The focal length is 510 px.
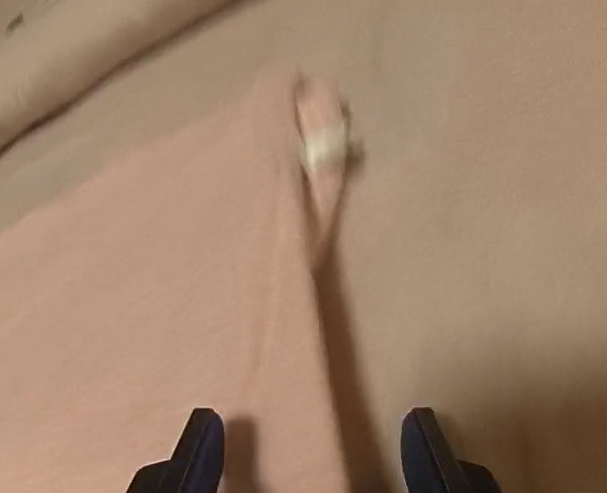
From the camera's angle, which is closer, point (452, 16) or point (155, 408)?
point (155, 408)

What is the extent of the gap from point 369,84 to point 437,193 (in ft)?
0.183

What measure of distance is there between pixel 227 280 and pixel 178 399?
0.116 feet

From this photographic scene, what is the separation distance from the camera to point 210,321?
0.451ft

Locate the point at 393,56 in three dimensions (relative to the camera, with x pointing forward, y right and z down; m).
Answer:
(0.176, 0.032, -0.069)

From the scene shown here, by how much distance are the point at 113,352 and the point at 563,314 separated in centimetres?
12.8

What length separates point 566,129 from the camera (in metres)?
0.127

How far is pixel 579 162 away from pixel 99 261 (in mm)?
159

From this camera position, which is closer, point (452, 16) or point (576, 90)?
point (576, 90)

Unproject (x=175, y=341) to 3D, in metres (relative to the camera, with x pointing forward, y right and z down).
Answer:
(0.141, -0.036, 0.026)

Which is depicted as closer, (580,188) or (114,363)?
(580,188)

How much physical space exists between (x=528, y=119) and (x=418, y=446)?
0.319 feet

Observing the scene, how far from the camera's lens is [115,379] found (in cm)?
14.4

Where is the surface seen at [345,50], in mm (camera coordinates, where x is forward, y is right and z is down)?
(191, 16, -76)

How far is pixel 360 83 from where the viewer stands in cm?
17.6

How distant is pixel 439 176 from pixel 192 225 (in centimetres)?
7.8

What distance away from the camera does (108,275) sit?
17.1 centimetres

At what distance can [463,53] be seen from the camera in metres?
0.160

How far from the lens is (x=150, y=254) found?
0.166m

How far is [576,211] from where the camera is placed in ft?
0.378

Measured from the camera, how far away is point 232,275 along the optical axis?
142 mm
